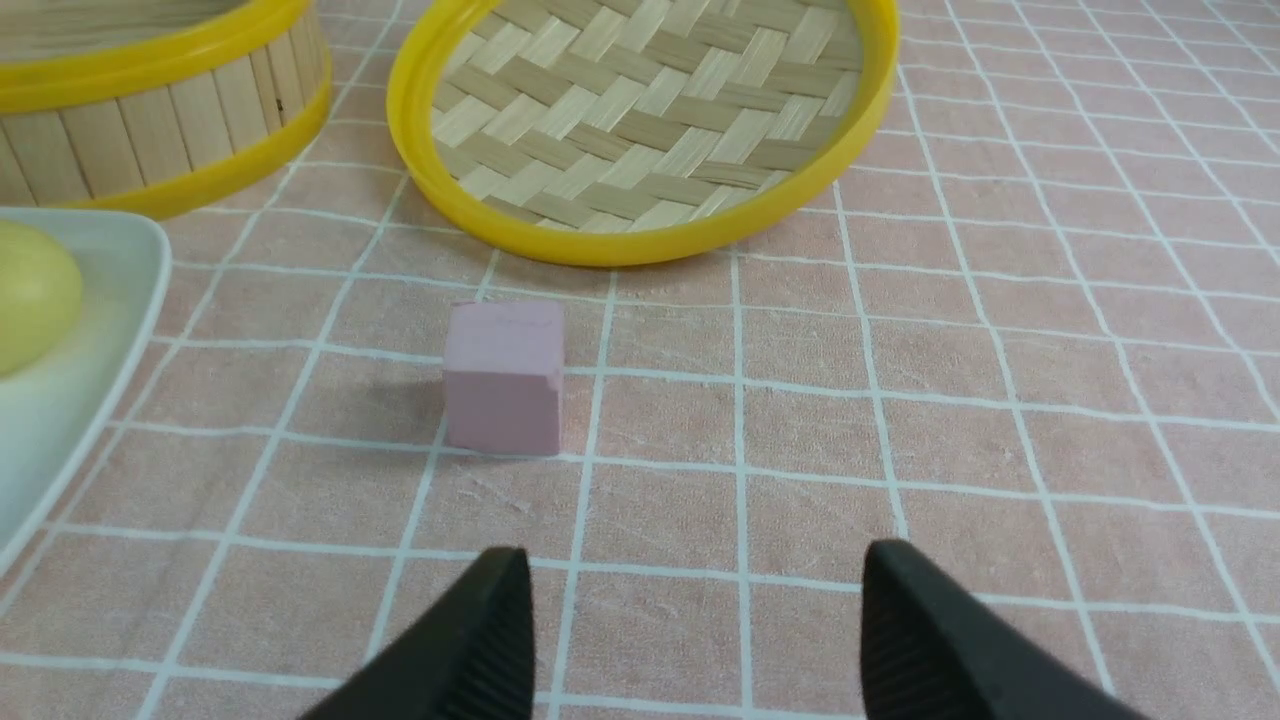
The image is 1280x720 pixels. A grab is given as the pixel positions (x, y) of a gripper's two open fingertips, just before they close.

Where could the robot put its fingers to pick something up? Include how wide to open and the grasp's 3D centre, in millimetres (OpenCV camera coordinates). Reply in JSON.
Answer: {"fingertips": [[421, 394], [596, 397]], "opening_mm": 56, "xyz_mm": [-48, 6, 292]}

